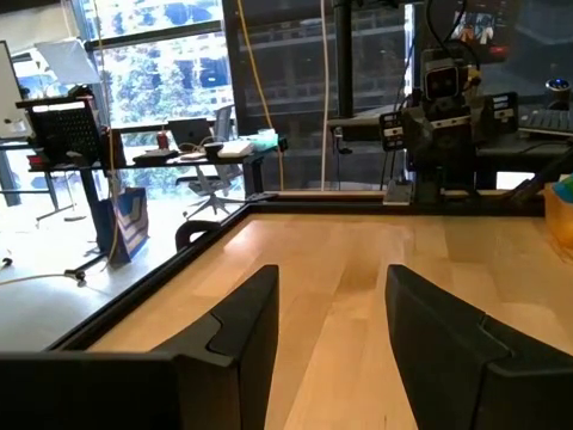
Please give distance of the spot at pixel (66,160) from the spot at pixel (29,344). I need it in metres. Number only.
1.08
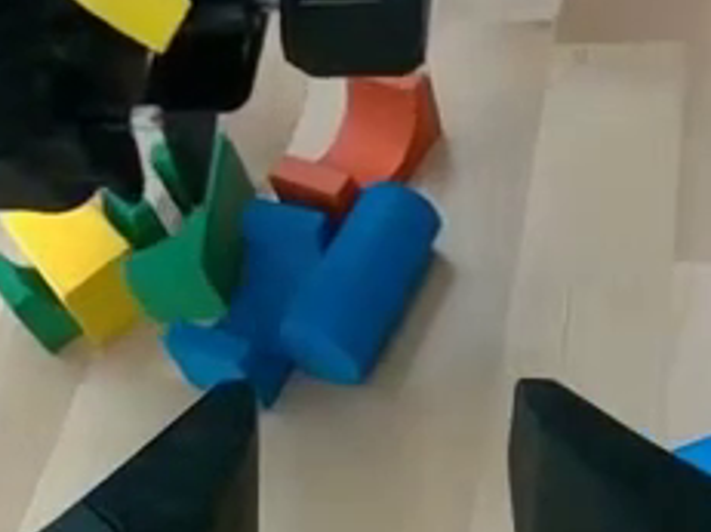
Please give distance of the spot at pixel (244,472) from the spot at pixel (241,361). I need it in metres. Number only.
0.21
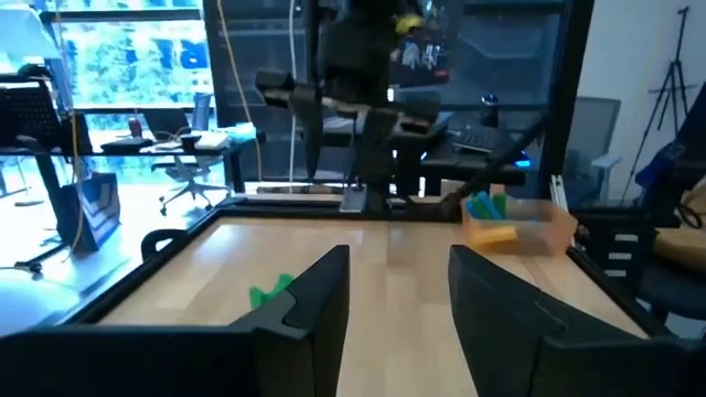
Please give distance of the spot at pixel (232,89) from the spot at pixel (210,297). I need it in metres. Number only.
3.19
